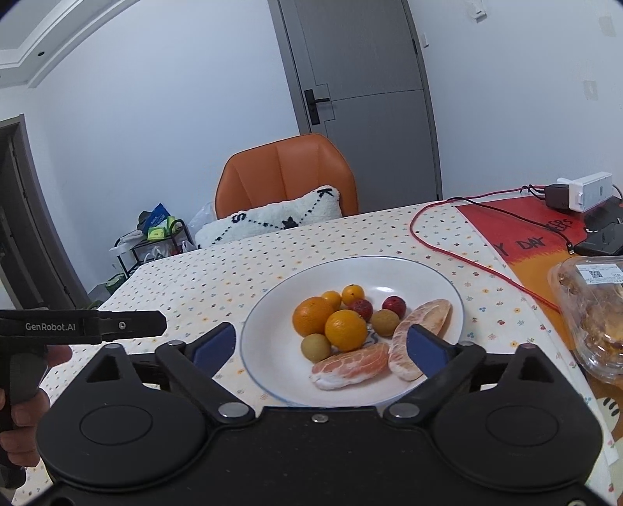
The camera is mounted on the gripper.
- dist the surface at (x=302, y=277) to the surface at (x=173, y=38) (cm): 211
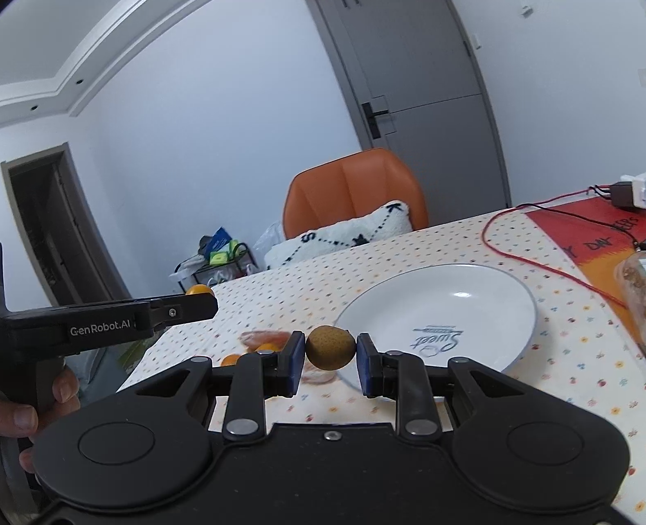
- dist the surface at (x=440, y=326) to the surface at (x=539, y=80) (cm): 124
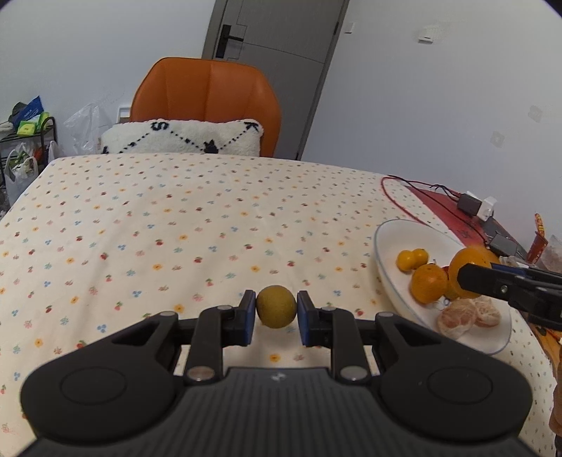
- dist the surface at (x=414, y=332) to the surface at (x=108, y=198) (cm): 32
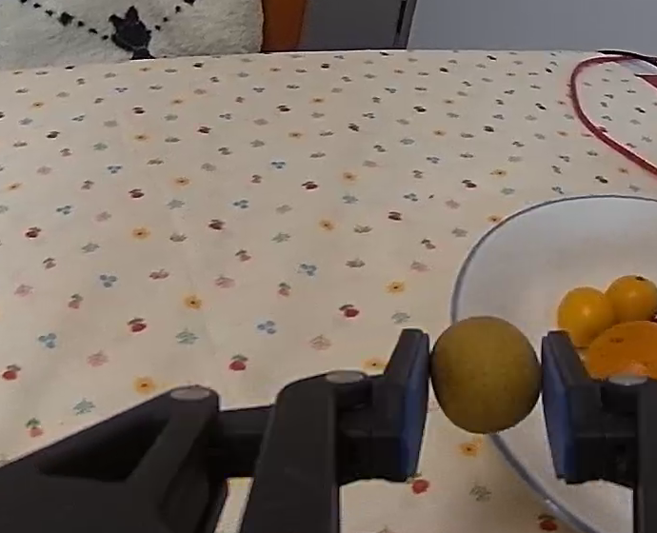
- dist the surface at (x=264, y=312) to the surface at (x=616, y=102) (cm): 35
